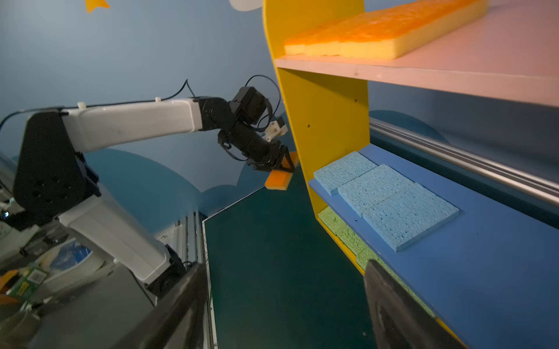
Prompt: quick check: point (91,215) or point (359,314) closer to cam?
Response: Point (91,215).

Prompt: Point (230,308) or point (453,58): which one is farther away from the camera?
Response: Point (230,308).

Prompt: Find the depth of point (380,256). Measure in centimetres.
Response: Approx. 30.7 centimetres.

